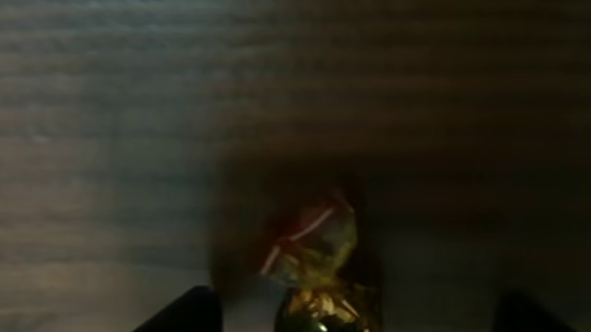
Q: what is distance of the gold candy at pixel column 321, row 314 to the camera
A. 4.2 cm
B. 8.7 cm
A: B
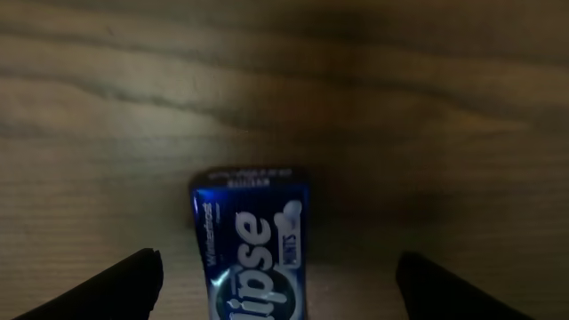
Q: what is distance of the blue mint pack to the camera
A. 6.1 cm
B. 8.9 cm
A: B
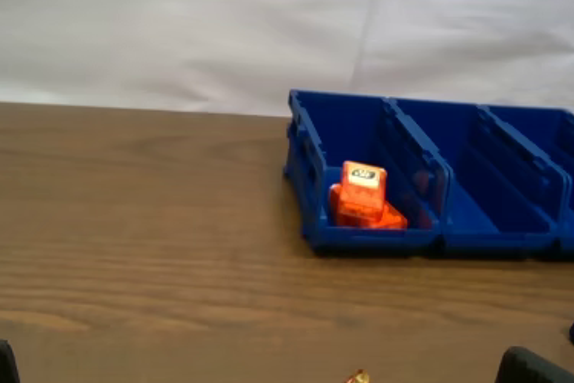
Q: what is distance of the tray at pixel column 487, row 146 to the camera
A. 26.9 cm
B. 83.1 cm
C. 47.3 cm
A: C
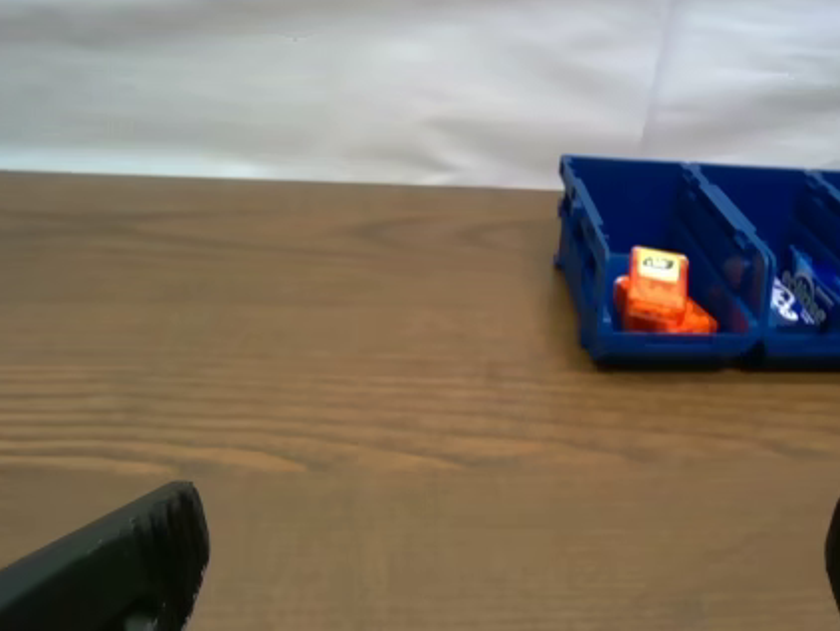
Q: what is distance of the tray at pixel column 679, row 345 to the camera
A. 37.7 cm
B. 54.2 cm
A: A
